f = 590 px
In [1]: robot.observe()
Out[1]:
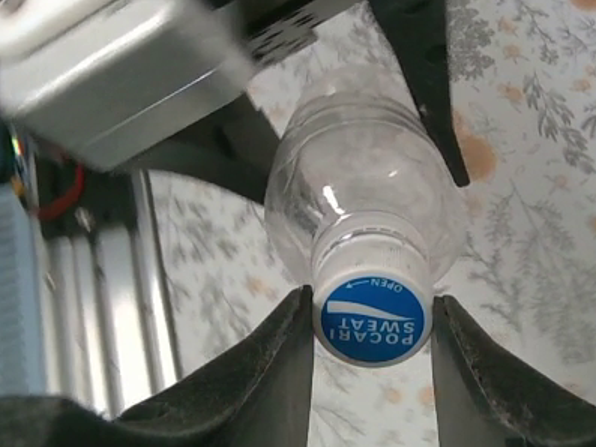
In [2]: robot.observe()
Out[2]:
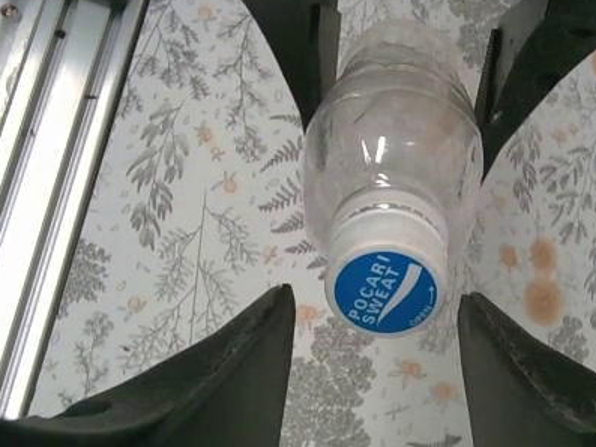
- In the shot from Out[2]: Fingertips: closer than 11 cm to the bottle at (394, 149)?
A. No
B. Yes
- B. Yes
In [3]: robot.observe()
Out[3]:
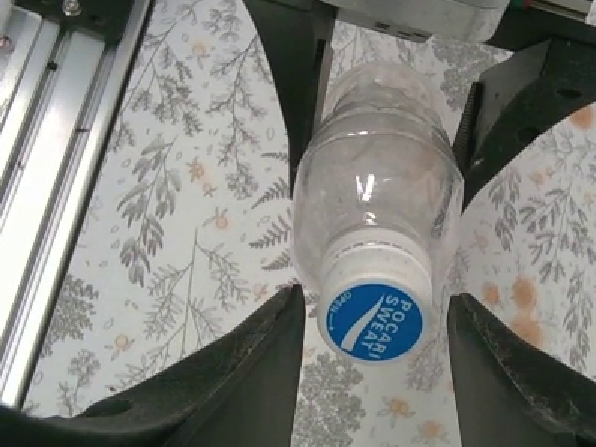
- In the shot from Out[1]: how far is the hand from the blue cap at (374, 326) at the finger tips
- 1 cm
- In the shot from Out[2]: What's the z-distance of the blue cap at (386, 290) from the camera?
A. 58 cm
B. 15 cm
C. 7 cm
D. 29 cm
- B. 15 cm
